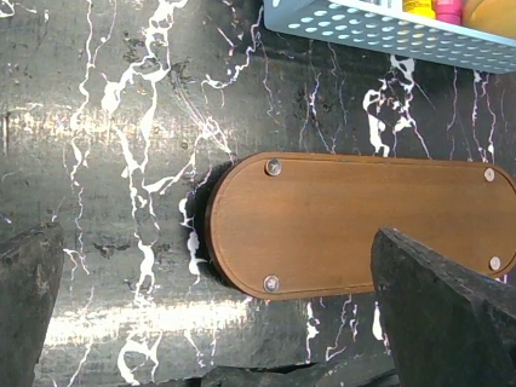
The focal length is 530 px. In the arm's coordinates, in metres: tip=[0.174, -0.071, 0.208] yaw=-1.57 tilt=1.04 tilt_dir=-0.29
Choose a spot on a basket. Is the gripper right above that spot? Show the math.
Basket: pixel (313, 11)
Going straight down, the gripper lands at: (78, 228)
Gap right in the picture: about 0.137 m
Gap up in the picture: about 0.145 m
Picture right, in the arm's axes = (cos(yaw), sin(yaw)) = (cos(-1.57), sin(-1.57)) = (0.001, -1.000)
Picture up, in the arm's axes = (-sin(yaw), cos(yaw)) = (1.000, 0.001)
Move = gap right * picture right + gap up * picture up = 0.137 * (0.001, -1.000) + 0.145 * (1.000, 0.001) = (0.145, -0.137) m
Target = tip + move = (0.174, -0.071) + (0.145, -0.137) = (0.319, -0.208) m
Length of the move = sqrt(0.145^2 + (-0.137)^2) = 0.199 m
Lined up (within 0.02 m)? 0.199 >= 0.02, so no
